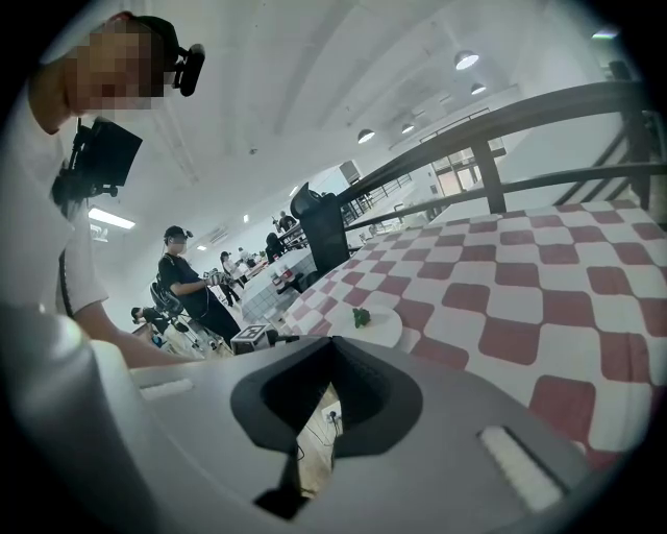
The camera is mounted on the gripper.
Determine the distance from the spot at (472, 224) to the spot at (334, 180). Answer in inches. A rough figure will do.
Approximately 236 inches.
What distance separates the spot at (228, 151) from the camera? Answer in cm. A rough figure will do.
Approximately 298 centimeters.
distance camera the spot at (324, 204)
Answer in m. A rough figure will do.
Approximately 0.93 meters.
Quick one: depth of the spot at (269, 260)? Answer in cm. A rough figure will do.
Approximately 278 centimeters.
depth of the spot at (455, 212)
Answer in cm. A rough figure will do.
Approximately 55 centimeters.
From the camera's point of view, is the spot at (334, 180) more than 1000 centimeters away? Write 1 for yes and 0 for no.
0
